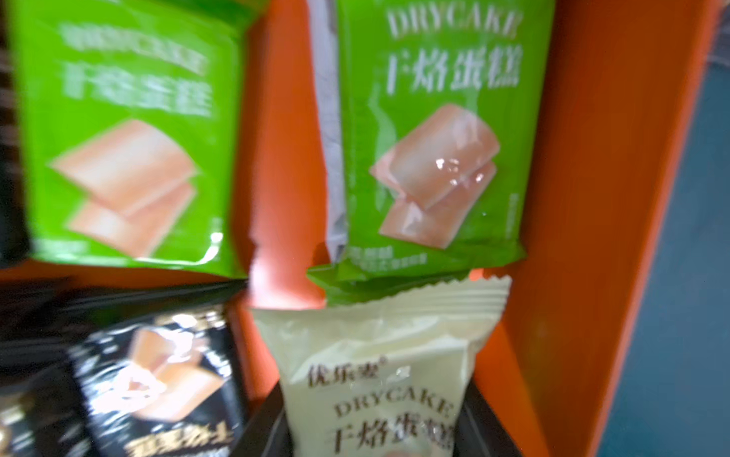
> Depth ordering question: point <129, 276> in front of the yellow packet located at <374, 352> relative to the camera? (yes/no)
No
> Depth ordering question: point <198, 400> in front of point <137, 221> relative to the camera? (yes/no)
No
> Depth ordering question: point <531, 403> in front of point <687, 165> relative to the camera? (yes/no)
Yes
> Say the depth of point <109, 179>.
Approx. 3.1 inches
